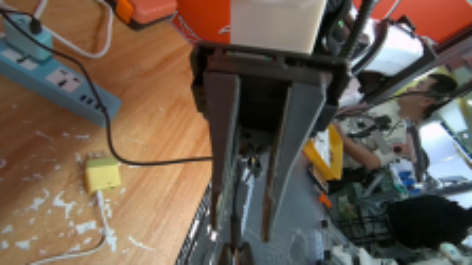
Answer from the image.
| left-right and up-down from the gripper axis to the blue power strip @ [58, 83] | left by 27 centimeters / up by 5 centimeters |
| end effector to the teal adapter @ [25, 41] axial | 22 centimeters |
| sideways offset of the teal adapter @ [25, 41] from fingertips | left by 29 centimeters |
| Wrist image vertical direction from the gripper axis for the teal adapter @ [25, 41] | up |
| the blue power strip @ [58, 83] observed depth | 28 centimeters |
